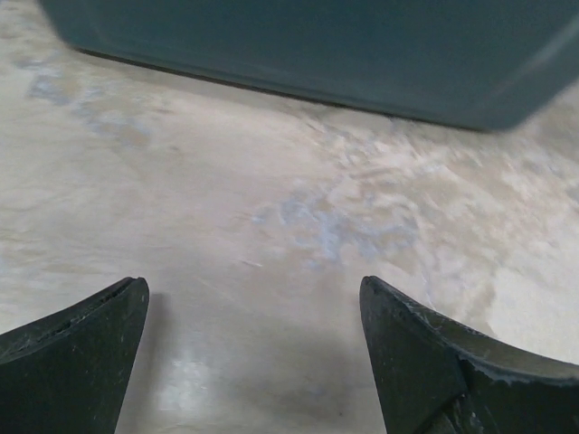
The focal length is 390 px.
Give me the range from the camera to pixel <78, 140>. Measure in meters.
0.191
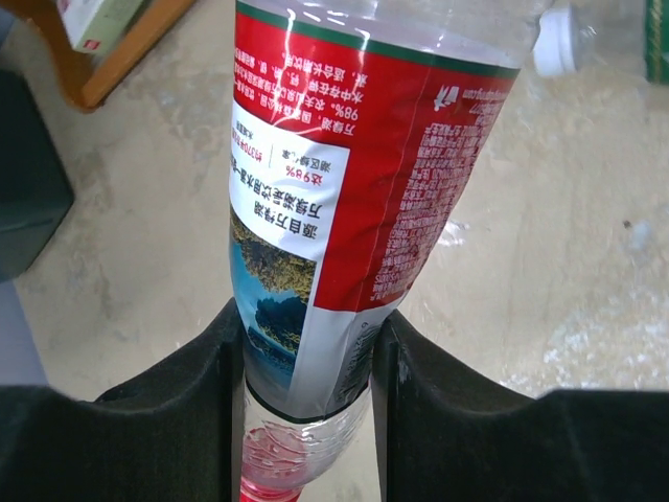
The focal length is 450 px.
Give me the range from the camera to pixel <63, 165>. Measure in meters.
0.578
